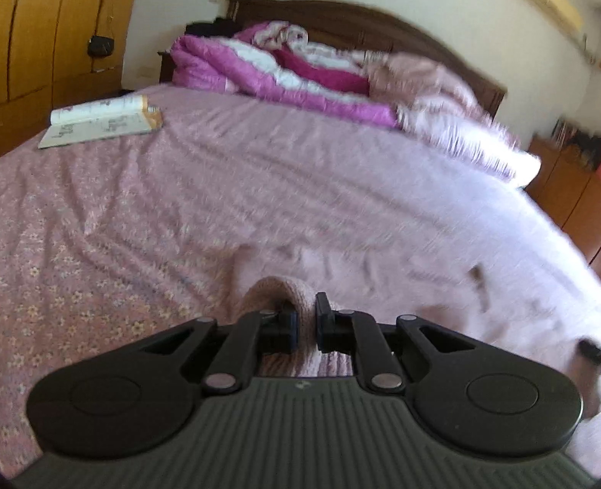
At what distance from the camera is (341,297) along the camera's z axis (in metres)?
0.265

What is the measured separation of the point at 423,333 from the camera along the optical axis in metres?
0.087

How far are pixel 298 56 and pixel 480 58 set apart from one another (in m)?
1.444

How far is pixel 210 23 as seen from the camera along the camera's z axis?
1453mm

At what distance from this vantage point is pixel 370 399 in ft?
0.178

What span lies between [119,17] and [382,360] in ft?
8.733

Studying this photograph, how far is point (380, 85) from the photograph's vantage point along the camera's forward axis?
120.6cm

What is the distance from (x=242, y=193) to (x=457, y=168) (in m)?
0.847

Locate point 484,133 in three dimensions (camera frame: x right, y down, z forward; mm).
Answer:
(849, -497, 1036)

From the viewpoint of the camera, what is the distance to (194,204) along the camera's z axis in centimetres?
33.4

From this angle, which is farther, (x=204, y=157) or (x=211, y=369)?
(x=204, y=157)

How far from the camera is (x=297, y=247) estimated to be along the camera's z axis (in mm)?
288

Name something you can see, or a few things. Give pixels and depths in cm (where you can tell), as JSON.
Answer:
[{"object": "pink bedsheet", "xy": [222, 177], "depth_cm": 40.8}, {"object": "open book", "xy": [100, 119], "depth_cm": 48.6}, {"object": "small pale pink knitted garment", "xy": [279, 292]}]

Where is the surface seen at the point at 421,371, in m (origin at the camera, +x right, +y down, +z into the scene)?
(0.033, 0.036, 0.068)

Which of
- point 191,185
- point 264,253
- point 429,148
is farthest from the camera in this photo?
point 429,148

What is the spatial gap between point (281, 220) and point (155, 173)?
0.204 m

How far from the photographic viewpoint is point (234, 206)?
1.153 ft

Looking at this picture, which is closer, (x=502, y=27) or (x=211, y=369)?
(x=211, y=369)
